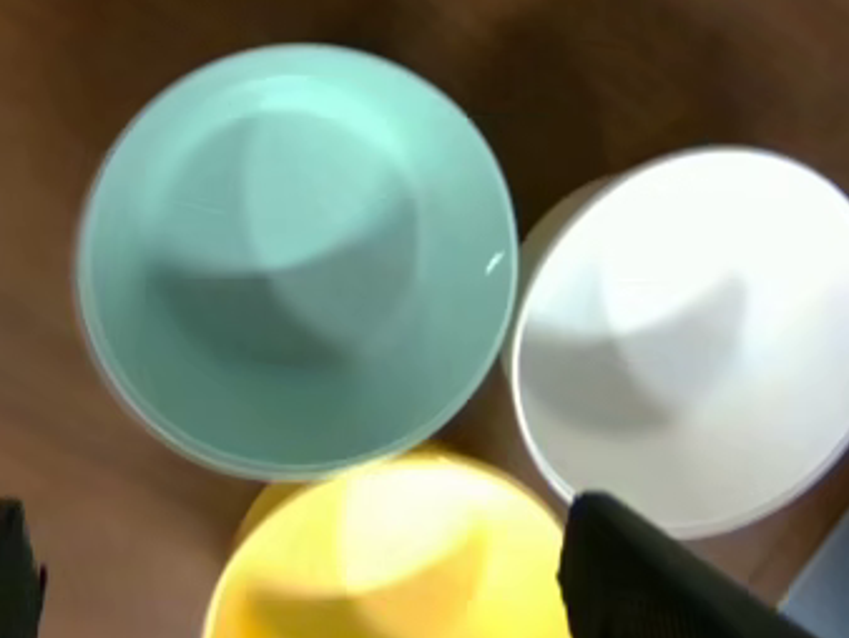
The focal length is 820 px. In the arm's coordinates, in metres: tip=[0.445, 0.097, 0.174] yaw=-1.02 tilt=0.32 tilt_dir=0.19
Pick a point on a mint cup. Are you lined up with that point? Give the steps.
Mint cup: pixel (297, 239)
Where the gripper would land: (244, 270)
Offset right in the image ≈ 0.018 m
Offset up in the image ≈ 0.010 m
Image right, in the arm's axes = (cos(yaw), sin(yaw)) = (cos(-1.02), sin(-1.02)) = (0.523, -0.852)
Image up, in the arm's axes = (-sin(yaw), cos(yaw)) = (0.852, 0.523)
Move = offset right · image right + offset up · image up = 0.018 · (0.523, -0.852) + 0.010 · (0.852, 0.523) = (0.018, -0.010) m
Goal = tip + move = (0.445, 0.097) + (0.018, -0.010) = (0.463, 0.087) m
Length of the move = √(0.018² + (-0.010)²) = 0.021 m
Lined up (within 0.02 m)? 0.021 ≥ 0.02, so no
